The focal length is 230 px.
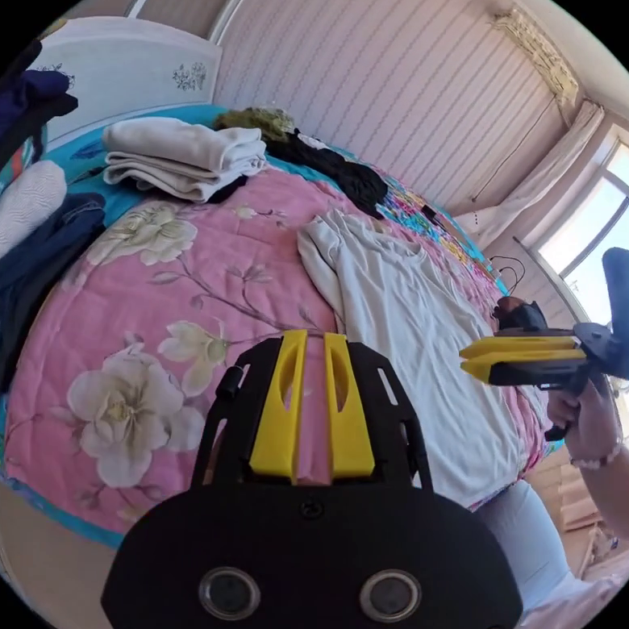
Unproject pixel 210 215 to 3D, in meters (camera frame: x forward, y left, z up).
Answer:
(0.397, 0.202, 0.195)

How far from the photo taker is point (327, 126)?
150.9 centimetres

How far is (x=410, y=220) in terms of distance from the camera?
1057 mm

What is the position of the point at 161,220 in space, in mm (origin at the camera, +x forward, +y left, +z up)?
(334, 271, 171)

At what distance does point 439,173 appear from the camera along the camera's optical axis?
5.737 ft

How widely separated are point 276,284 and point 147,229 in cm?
24.2

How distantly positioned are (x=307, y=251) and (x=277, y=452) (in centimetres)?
38.8

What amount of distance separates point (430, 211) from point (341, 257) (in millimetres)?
1305

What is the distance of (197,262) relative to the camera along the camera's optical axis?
1.000 ft

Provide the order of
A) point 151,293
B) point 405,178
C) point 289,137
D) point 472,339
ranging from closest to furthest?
point 151,293 < point 472,339 < point 289,137 < point 405,178

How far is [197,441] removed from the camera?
177mm

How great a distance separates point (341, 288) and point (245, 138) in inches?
14.59

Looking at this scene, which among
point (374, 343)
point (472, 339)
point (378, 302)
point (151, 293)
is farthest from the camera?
point (472, 339)

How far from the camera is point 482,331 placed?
0.60 metres

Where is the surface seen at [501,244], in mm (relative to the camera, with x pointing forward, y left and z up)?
(1894, -1997, 789)

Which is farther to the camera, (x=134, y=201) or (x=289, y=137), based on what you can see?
(x=289, y=137)

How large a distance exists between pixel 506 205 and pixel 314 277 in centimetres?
255.0

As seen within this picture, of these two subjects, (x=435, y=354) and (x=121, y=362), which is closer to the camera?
(x=121, y=362)

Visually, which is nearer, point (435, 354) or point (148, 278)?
point (148, 278)

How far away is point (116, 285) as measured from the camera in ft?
0.72

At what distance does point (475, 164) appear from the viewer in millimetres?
1596

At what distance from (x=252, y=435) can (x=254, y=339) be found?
0.685 feet

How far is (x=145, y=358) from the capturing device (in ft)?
0.64
